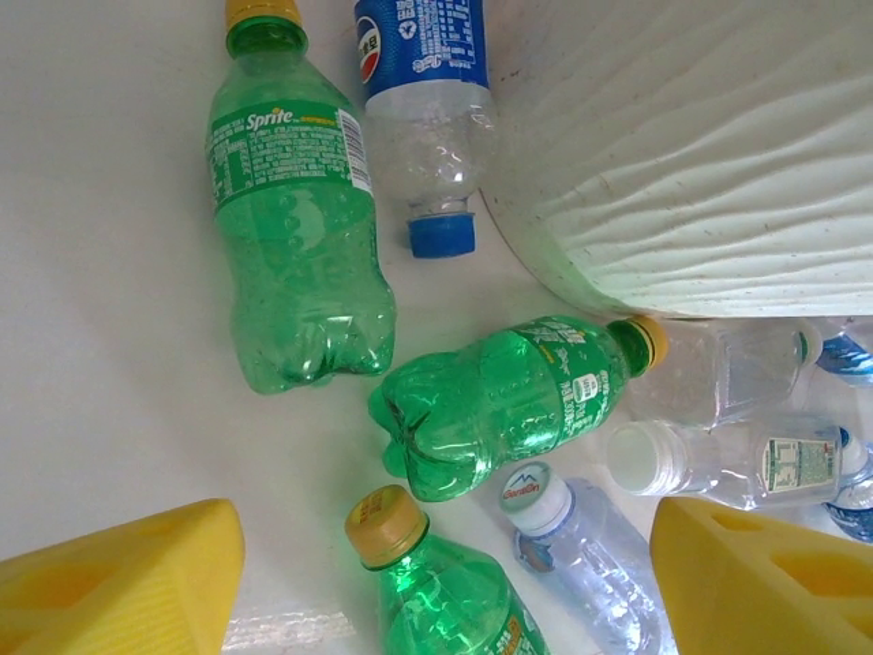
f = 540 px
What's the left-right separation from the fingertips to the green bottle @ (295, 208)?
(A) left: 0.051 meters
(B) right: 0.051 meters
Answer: (A)
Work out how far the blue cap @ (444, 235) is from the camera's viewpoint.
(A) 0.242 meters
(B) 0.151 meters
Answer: (A)
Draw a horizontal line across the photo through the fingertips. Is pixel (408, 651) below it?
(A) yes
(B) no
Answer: (A)
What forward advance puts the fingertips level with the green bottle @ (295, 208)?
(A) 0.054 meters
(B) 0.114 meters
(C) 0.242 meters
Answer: (B)
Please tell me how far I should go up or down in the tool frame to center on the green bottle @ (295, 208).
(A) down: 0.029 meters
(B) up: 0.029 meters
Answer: (B)
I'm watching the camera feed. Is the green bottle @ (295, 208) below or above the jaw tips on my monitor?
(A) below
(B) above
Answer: (B)
